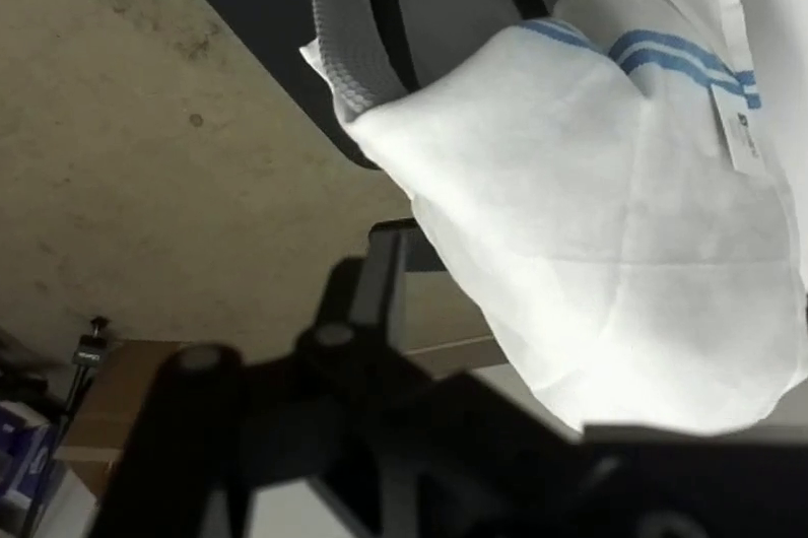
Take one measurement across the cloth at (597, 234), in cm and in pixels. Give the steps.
Actual size: about 16.9 cm
Edge pixels: (471, 297), (773, 148)
Size in pixels = sqrt((773 - 471)^2 + (297 - 148)^2) = 337 px
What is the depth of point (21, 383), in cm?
238.9
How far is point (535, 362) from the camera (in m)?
0.338
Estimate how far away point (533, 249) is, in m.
0.316
